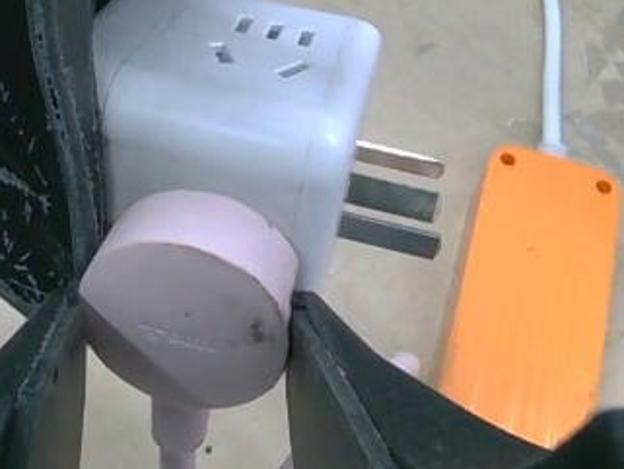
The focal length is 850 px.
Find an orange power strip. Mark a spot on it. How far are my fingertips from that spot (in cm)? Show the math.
Where the fingertips would meet: pixel (189, 296), depth ~ 14.8 cm
Orange power strip: pixel (525, 339), depth ~ 28.4 cm
Ahead = object depth - fingertip depth = 28.4 - 14.8 = 13.6 cm
Right of the fingertips ~ 11.2 cm
Down from the fingertips ~ 3.9 cm
Straight-line distance = sqrt(ahead**2 + right**2 + down**2) = sqrt(13.6**2 + 11.2**2 + 3.9**2) = 18.0 cm
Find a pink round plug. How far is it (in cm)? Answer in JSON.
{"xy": [187, 281], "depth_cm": 12.9}
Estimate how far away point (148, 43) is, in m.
0.155
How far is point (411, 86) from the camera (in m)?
0.380
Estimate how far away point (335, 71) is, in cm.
15.3
